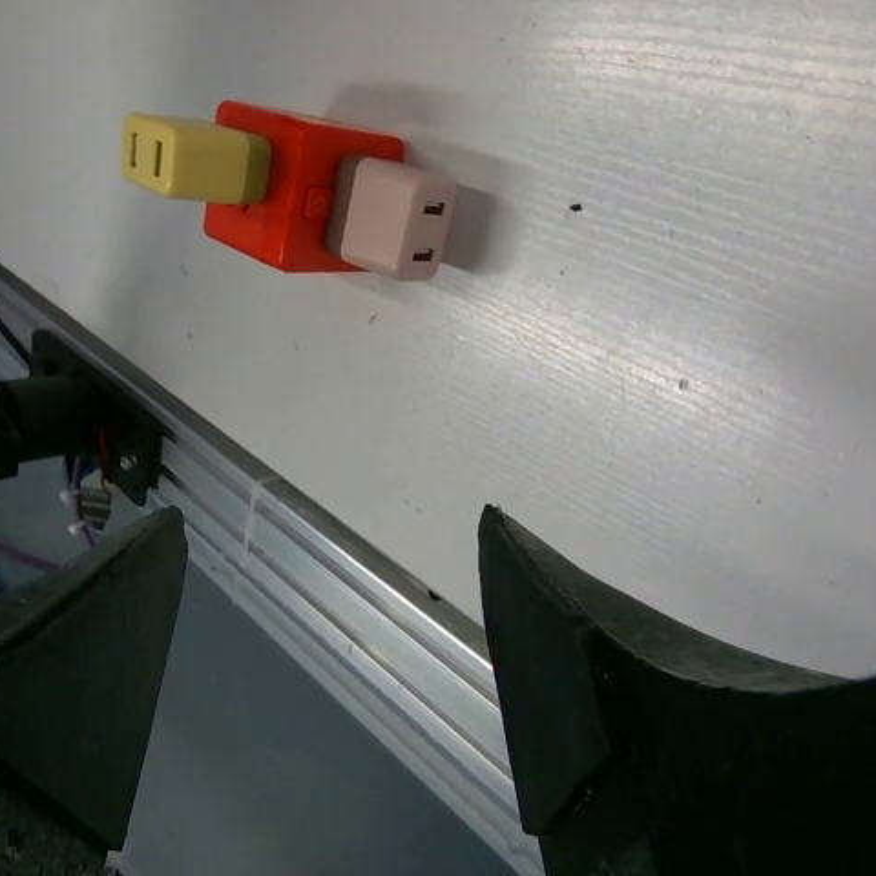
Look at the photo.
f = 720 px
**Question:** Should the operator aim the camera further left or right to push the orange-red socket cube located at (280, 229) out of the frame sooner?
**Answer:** Right.

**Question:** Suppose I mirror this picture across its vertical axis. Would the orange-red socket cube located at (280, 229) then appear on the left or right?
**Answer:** Right.

